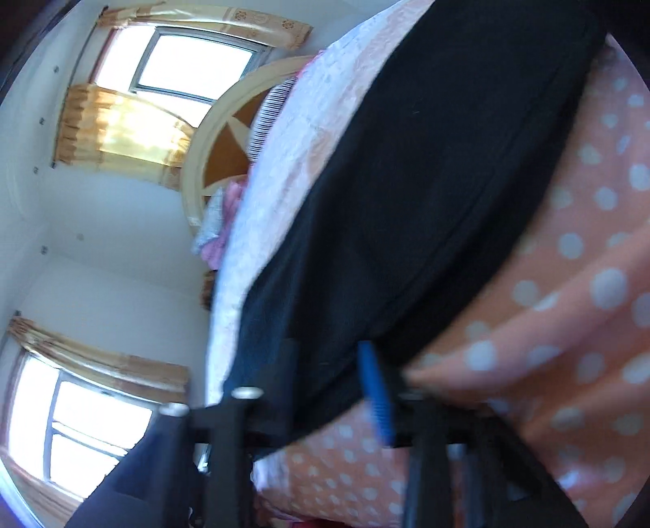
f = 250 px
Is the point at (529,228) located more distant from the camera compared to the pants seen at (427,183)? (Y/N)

N.

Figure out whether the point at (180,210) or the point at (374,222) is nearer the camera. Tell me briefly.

The point at (374,222), by the look of it.

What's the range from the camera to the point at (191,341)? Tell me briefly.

It's 1.856m away.

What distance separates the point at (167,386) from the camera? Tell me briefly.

1.390m from the camera.

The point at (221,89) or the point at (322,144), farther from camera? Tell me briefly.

The point at (221,89) sits farther back.

